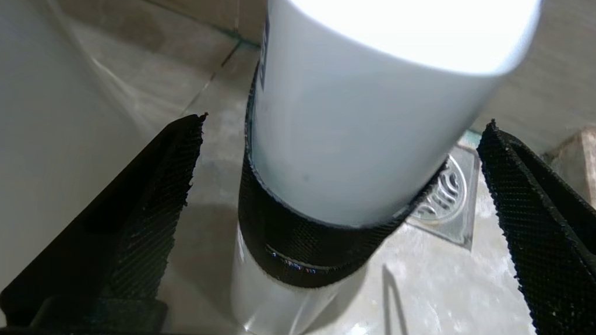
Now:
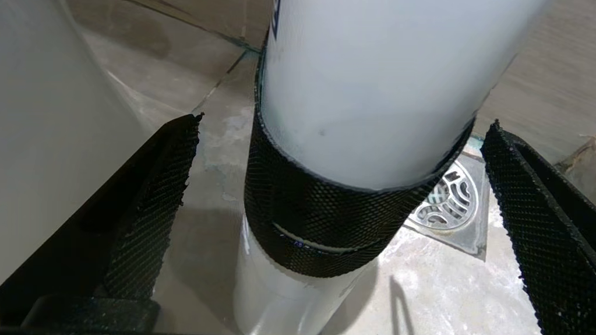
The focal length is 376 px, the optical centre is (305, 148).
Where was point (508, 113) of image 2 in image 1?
[499, 106]
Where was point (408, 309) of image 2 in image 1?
[399, 296]
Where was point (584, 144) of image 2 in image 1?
[570, 136]
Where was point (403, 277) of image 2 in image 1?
[393, 266]
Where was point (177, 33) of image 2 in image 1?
[170, 24]
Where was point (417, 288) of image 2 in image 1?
[405, 277]
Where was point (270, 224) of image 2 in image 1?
[262, 243]
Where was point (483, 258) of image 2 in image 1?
[469, 248]
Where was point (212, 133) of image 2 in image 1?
[208, 128]
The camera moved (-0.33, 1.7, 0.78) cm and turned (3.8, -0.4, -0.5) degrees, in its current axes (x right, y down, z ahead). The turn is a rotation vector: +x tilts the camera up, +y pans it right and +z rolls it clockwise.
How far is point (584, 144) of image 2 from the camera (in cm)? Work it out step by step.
Match in image 1: (570, 136)
Lens distortion: small
With the camera's turn undone = (570, 136) rotated by (-3.8, 0.4, 0.5) degrees = (574, 163)
Shift in y = 163 − 144 = 19 px
Pixels from centre = 163 − 148 = 15 px
Depth = (focal length × move down − pixels from centre × move ahead) ÷ shift = (376 × 1.7 − 15 × 0.78) ÷ 19 = (639.2 − 11.7) ÷ 19 = 627.5 ÷ 19 = 33.0 cm
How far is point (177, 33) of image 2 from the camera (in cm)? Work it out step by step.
Match in image 1: (170, 24)
Lens distortion: small
With the camera's turn undone = (170, 24) rotated by (-3.8, 0.4, 0.5) degrees = (176, 50)
Shift in y = 50 − 33 = 17 px
Pixels from centre = 50 − 148 = -98 px
Depth = (focal length × move down − pixels from centre × move ahead) ÷ shift = (376 × 1.7 − (-98) × 0.78) ÷ 17 = (639.2 − (-76.44)) ÷ 17 = 715.64 ÷ 17 = 42.1 cm
